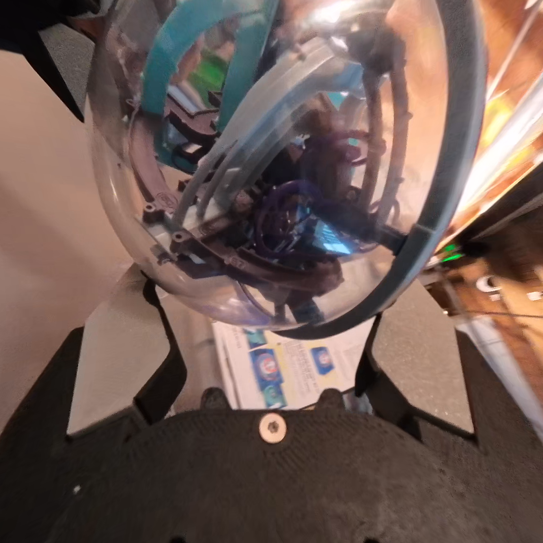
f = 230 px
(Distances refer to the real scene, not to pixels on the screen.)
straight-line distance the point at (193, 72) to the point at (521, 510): 12.9 cm
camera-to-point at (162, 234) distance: 8.0 cm
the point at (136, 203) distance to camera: 8.1 cm
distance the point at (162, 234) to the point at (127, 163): 2.8 cm
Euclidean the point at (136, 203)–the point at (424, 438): 10.7 cm
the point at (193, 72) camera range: 6.9 cm
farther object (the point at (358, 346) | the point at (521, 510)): the point at (358, 346)
